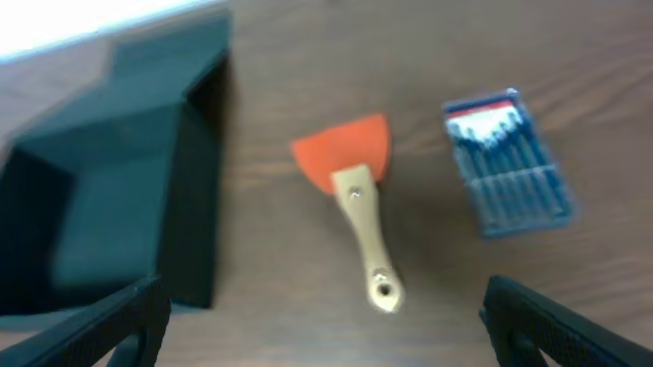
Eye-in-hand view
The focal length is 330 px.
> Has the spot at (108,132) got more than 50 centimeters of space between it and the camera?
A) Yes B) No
B
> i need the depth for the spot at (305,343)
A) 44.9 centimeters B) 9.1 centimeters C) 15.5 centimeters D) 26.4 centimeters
D
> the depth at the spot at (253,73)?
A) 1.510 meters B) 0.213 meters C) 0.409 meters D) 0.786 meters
C
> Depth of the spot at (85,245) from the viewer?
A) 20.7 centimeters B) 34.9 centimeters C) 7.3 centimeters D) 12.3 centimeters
B
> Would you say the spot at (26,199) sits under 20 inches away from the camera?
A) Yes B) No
A
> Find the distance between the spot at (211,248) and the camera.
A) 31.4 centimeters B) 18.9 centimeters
A
